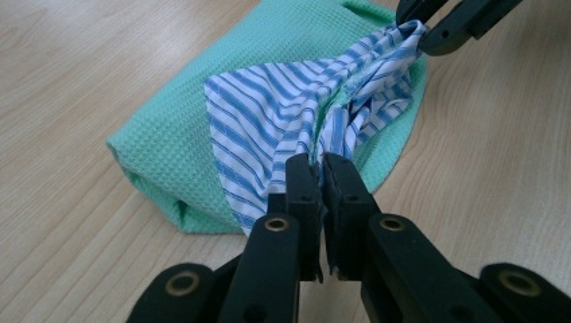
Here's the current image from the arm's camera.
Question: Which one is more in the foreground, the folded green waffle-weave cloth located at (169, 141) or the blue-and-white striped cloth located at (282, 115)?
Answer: the folded green waffle-weave cloth

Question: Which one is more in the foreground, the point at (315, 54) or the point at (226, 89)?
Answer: the point at (226, 89)

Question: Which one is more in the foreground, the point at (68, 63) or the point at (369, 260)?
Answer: the point at (369, 260)

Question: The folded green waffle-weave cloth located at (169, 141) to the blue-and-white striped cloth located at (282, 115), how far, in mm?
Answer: 56 millimetres

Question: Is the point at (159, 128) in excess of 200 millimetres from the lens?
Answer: no

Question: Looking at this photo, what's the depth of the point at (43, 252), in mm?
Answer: 139 millimetres

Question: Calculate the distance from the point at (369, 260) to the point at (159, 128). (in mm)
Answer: 104 millimetres

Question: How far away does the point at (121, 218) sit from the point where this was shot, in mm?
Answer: 145 millimetres

